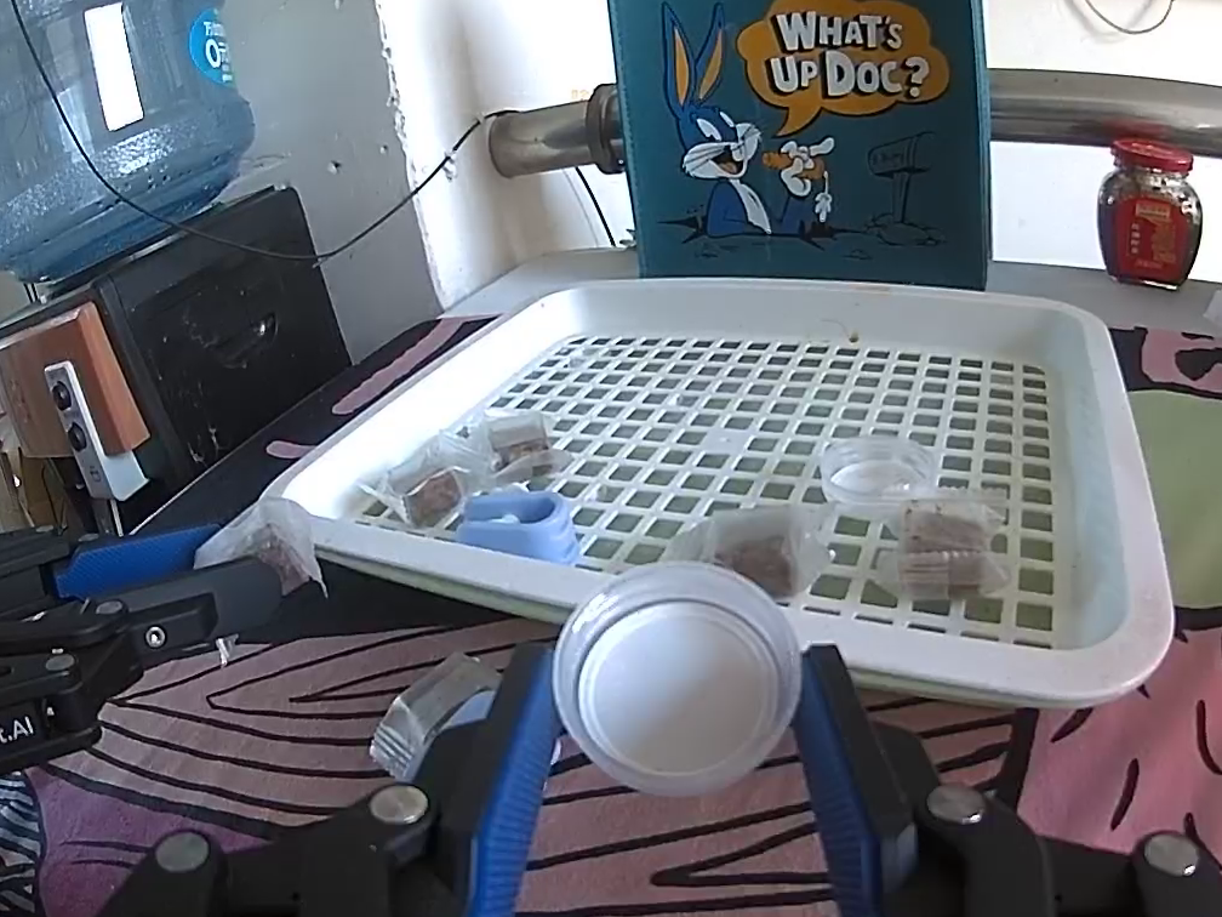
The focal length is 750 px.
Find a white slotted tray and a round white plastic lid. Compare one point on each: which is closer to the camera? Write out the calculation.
White slotted tray: at (689, 398), depth ≈ 34.6 cm
Round white plastic lid: at (675, 677), depth ≈ 12.0 cm
Comparison: 12.0 < 34.6
Closer to the camera: round white plastic lid
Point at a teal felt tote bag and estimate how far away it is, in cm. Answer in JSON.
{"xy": [797, 36], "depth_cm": 43.6}
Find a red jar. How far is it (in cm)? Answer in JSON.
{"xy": [1147, 200], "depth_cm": 41.8}
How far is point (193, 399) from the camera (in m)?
0.444
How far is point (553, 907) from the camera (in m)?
0.153
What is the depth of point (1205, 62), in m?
1.090
